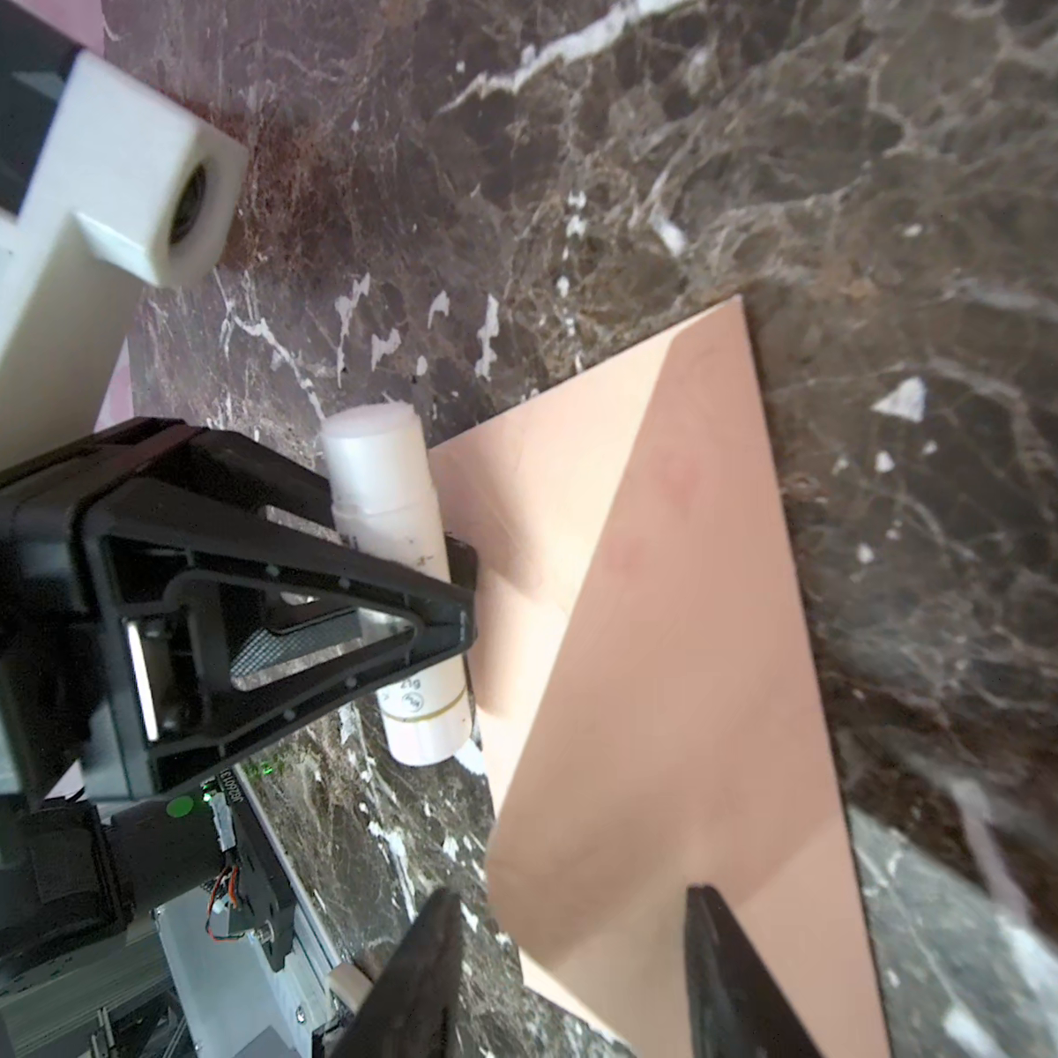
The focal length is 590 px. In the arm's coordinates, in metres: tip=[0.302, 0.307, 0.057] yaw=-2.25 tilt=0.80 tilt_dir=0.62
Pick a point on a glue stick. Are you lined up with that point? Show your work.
Glue stick: pixel (386, 512)
Spot straight below the gripper: (561, 869)
Error right in the picture ≈ -0.071 m
Error up in the picture ≈ 0.040 m
Picture right, in the arm's axes = (cos(yaw), sin(yaw)) = (cos(-2.25), sin(-2.25)) = (-0.628, -0.778)
Picture up, in the arm's axes = (-sin(yaw), cos(yaw)) = (0.778, -0.628)
Move = error right * picture right + error up * picture up = -0.071 * (-0.628, -0.778) + 0.040 * (0.778, -0.628) = (0.076, 0.030) m
Goal = tip + move = (0.302, 0.307) + (0.076, 0.030) = (0.378, 0.337) m
Length of the move = sqrt(0.076^2 + 0.030^2) = 0.082 m
Lined up (within 0.02 m)? 0.082 >= 0.02, so no
